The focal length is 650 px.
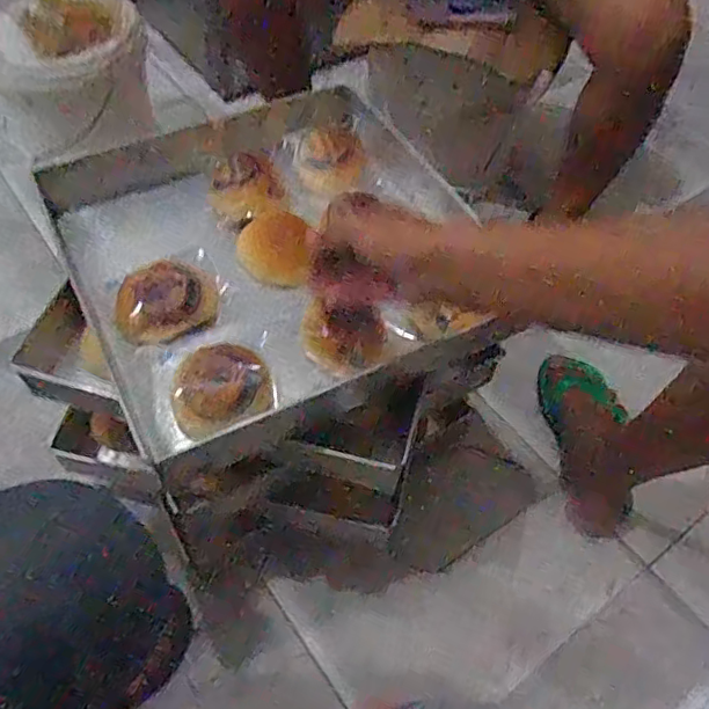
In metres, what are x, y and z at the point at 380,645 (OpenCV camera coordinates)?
(0.030, 0.338, 0.751)

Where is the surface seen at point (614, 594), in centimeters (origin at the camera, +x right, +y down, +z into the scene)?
(31.6, 29.2, 78.7)

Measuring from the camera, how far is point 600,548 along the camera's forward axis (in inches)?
32.05

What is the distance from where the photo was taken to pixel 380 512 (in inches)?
32.28

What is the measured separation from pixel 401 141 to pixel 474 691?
2.084 feet

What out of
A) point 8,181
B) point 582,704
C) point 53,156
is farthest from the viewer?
point 8,181

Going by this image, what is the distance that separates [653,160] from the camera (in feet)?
2.255

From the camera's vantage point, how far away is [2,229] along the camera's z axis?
106.5cm

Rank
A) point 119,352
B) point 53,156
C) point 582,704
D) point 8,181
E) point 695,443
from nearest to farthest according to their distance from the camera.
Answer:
1. point 119,352
2. point 582,704
3. point 695,443
4. point 53,156
5. point 8,181

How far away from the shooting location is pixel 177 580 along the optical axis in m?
0.730

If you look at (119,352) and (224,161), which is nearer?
(119,352)

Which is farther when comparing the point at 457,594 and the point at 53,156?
the point at 53,156

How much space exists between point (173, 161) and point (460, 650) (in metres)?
0.651

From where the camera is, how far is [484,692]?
28.46 inches

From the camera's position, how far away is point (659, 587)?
78.6 centimetres

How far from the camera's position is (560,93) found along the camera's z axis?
68.8cm

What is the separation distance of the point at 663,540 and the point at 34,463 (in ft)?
2.618

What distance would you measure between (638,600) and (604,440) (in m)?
0.196

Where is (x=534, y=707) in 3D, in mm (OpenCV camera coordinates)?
(199, 389, 715)

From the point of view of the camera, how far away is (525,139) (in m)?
0.762

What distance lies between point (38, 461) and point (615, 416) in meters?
0.744

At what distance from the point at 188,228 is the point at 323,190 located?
164 mm
